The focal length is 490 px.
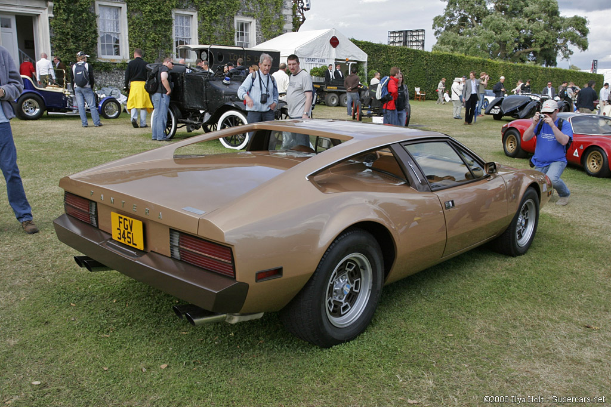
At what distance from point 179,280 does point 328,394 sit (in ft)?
3.16

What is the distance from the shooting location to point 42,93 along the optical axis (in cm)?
1396

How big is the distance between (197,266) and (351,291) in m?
1.03

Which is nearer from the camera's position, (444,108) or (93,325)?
(93,325)

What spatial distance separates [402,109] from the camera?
12.1 meters

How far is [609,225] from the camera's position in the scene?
6020mm

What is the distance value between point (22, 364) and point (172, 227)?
1120mm

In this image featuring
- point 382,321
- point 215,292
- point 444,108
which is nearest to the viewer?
point 215,292

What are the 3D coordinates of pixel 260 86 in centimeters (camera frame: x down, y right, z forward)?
(-193, -75, 812)

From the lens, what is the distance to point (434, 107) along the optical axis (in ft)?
88.6

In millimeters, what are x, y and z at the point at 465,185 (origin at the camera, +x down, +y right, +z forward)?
(-144, 1264, 3867)

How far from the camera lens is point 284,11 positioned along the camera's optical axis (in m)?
26.0

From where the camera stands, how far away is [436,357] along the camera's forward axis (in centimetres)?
291

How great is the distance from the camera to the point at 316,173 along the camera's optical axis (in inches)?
116

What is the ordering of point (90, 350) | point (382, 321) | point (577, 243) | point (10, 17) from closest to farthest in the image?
point (90, 350) < point (382, 321) < point (577, 243) < point (10, 17)

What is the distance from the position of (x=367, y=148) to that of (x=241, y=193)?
37.6 inches

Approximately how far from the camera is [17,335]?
2951mm

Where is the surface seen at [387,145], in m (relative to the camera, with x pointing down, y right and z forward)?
(-0.40, 0.57, 3.42)

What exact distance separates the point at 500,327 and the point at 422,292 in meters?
0.67

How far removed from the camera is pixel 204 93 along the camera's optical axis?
10.7 m

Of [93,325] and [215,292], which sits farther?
[93,325]

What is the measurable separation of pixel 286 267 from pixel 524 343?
5.58 feet

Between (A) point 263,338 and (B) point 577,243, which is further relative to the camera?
(B) point 577,243
